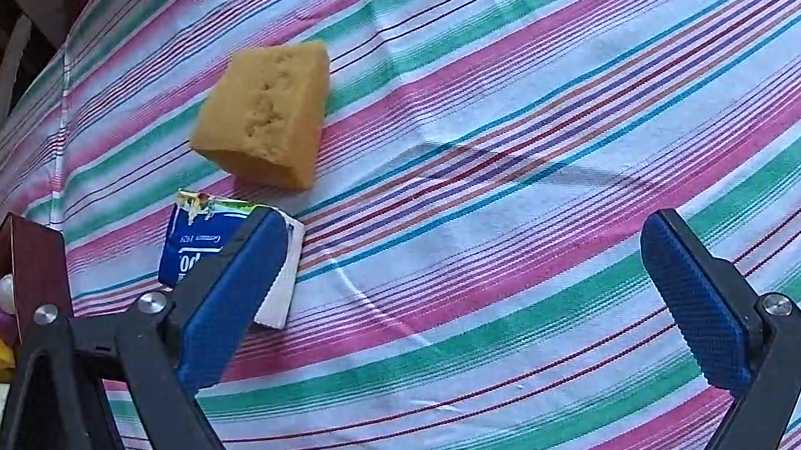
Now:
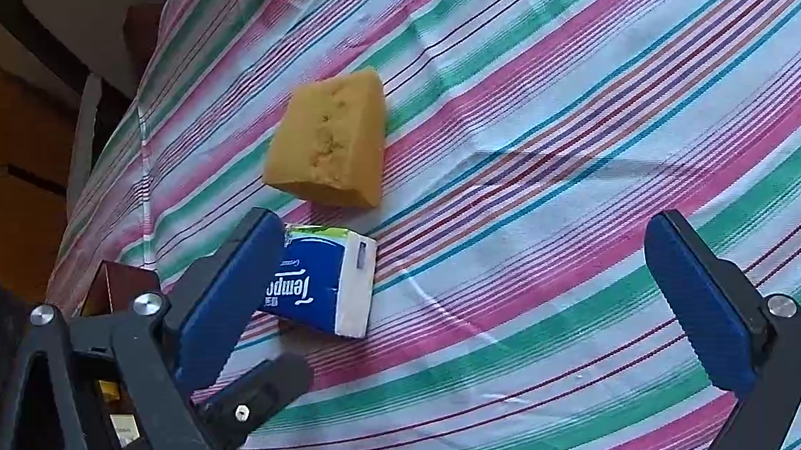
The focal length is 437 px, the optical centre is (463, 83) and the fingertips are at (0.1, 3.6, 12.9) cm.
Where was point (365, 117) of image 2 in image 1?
[309, 90]
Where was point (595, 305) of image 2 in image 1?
[540, 313]
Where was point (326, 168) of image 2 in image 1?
[261, 139]
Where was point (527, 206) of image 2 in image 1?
[473, 205]
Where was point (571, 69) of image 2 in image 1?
[531, 71]
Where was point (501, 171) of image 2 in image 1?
[448, 165]
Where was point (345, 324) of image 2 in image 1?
[266, 312]
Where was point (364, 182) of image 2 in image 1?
[299, 160]
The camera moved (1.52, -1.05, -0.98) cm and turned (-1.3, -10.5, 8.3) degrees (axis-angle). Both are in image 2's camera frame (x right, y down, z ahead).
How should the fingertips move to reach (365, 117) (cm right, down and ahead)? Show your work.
Match in image 1: (309, 90)
Lens distortion: too large to triangulate
Depth by eye ≈ 21.8 cm
Right of the camera = (x − centre x) × depth ÷ focal length = (365 − 463) × 21.8 ÷ 437 = -4.9 cm
Down from the camera = (y − centre y) × depth ÷ focal length = (117 − 83) × 21.8 ÷ 437 = 1.7 cm
From the fingertips = (right, down, depth) − fingertips = (-4.9, 1.7, 21.8) − (0.1, 3.6, 12.9) = (-5.0, -1.9, 8.9) cm
Between the fingers? no
